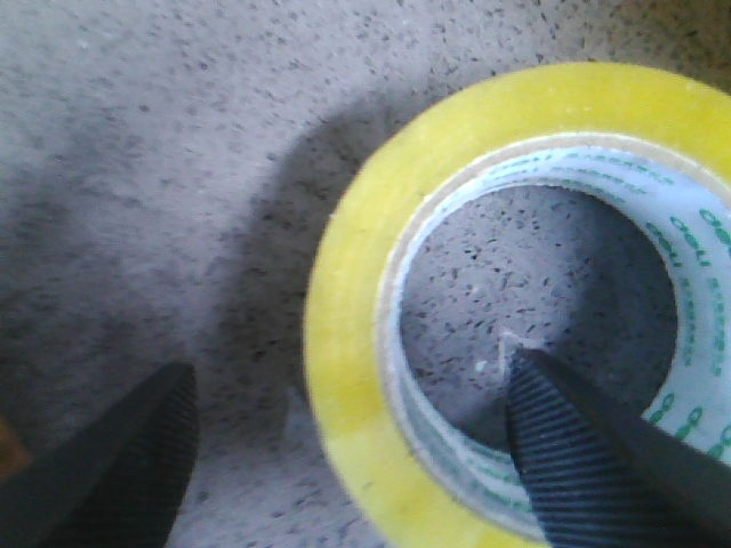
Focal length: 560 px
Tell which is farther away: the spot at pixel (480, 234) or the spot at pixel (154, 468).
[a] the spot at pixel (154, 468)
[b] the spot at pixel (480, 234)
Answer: b
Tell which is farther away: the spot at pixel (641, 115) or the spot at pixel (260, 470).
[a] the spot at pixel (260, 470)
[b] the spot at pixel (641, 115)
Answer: a
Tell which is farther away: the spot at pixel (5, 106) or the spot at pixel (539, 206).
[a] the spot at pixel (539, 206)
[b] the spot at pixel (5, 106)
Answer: b
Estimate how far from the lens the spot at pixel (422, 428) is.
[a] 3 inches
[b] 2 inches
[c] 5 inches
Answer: c
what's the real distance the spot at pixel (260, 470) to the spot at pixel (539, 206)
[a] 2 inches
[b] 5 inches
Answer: b
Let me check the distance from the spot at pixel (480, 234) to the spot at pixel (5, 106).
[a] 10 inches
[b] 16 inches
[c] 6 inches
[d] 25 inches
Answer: c
